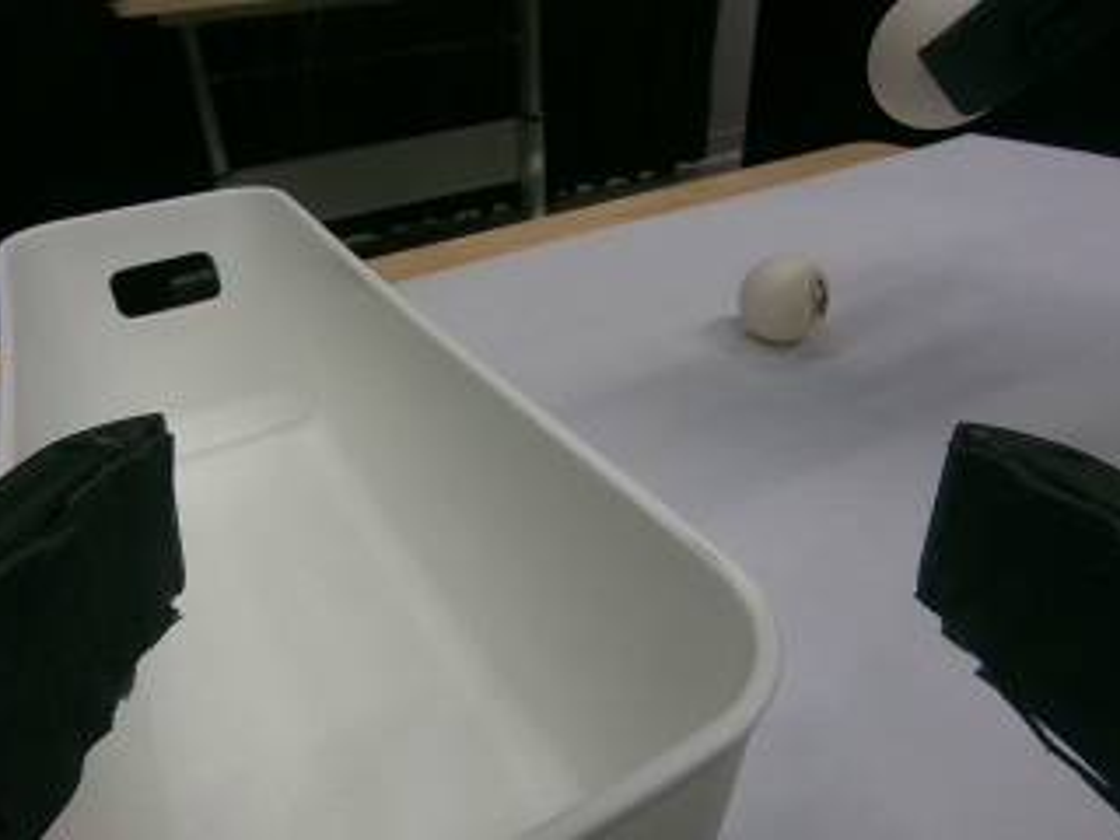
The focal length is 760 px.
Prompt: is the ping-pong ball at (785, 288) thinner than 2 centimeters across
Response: No.

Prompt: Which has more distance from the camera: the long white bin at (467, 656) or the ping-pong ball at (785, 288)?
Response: The ping-pong ball.

